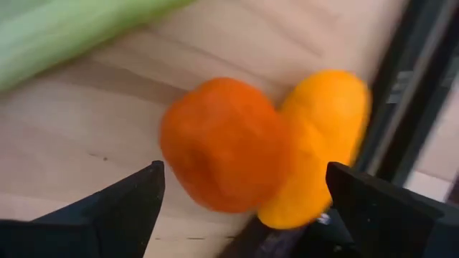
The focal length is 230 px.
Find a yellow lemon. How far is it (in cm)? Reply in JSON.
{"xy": [320, 143], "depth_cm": 14.5}
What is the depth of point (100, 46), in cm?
13.8
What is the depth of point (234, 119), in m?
0.112
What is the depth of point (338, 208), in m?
0.098
